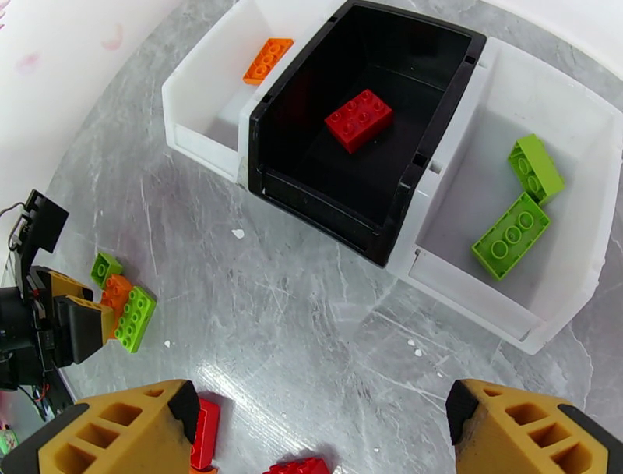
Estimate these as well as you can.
**Question:** With y measured upward from the image's bottom edge, which of the lime green brick at pixel column 139, row 308 or the green lego at pixel column 518, row 229 comes first when sorting by y ascending?
A. the green lego
B. the lime green brick
**Answer:** B. the lime green brick

**Question:** If you pan a magnifier upward starting at the photo's bottom edge, which of the lime green brick at pixel column 139, row 308 or the red lego at pixel column 364, row 115 does it pass over first?
A. the red lego
B. the lime green brick
**Answer:** B. the lime green brick

**Question:** For someone standing behind the camera and facing the same way, is the green lego at pixel column 518, row 229 to their right or left of the lime green brick at pixel column 139, row 308?
A. left
B. right
**Answer:** B. right

**Question:** If this photo were rotated 90 degrees counterclockwise, would the green lego at pixel column 518, row 229 end up above or below the red lego at pixel column 364, row 115?
A. above
B. below
**Answer:** A. above

**Question:** Which side of the red lego at pixel column 364, row 115 is the lime green brick at pixel column 139, row 308 not on, left or right?
A. right
B. left
**Answer:** A. right

